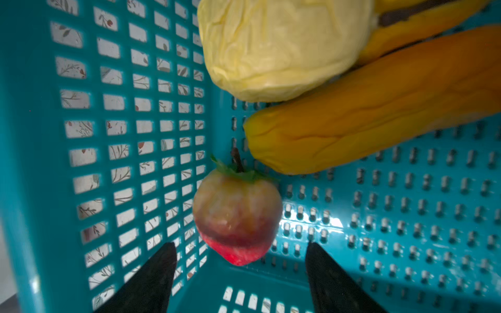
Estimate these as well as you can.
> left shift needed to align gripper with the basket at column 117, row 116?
yes
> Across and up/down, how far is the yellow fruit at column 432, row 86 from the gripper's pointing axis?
7.6 cm right, 7.8 cm up
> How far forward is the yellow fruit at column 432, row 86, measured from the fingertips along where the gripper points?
1.0 cm
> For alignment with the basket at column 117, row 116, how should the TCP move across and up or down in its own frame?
5.6 cm left, 6.5 cm up
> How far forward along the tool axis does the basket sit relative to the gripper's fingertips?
1.8 cm
